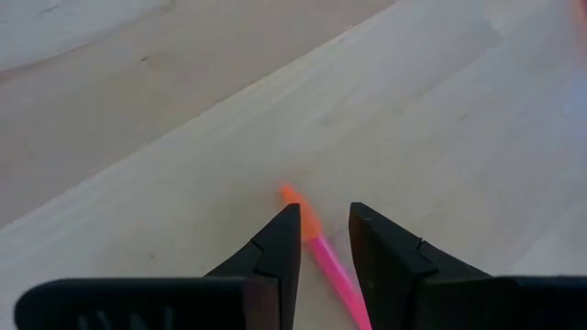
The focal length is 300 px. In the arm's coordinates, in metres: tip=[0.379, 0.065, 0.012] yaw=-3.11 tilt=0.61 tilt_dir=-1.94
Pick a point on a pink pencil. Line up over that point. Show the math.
Pink pencil: at (313, 237)
Going straight down, the gripper lands at: (309, 220)
Offset right in the picture ~ 0.001 m
Offset up in the picture ~ -0.007 m
Picture right, in the arm's axes = (cos(yaw), sin(yaw)) = (cos(-3.11), sin(-3.11)) = (-1.000, -0.032)
Picture up, in the arm's axes = (-sin(yaw), cos(yaw)) = (0.032, -1.000)
Move = offset right * picture right + offset up * picture up = 0.001 * (-1.000, -0.032) + (-0.007) * (0.032, -1.000) = (-0.001, 0.007) m
New position = tip + move = (0.379, 0.065) + (-0.001, 0.007) = (0.378, 0.072) m
Length of the move = sqrt((-0.001)**2 + 0.007**2) = 0.007 m
Lined up to begin with (within 0.02 m)? 0.007 < 0.02, so yes
